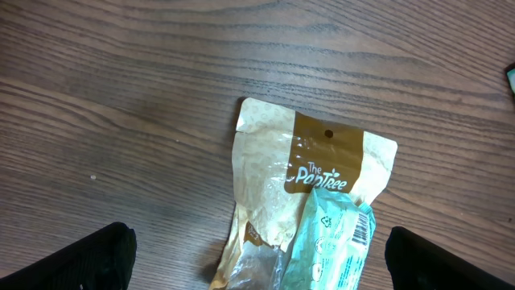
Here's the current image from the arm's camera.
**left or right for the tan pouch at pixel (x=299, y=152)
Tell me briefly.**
The answer is right.

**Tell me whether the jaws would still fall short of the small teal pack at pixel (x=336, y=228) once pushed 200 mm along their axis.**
No

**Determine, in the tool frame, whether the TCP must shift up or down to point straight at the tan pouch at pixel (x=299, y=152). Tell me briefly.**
You'd move down.

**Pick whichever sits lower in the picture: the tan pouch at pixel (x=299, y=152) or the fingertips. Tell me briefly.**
In the picture, the fingertips appear lower than the tan pouch at pixel (x=299, y=152).

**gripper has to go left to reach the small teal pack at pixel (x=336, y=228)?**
No

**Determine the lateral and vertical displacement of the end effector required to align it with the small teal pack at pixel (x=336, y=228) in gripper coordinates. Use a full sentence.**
It's 61 mm to the right and 73 mm down in the gripper's frame.

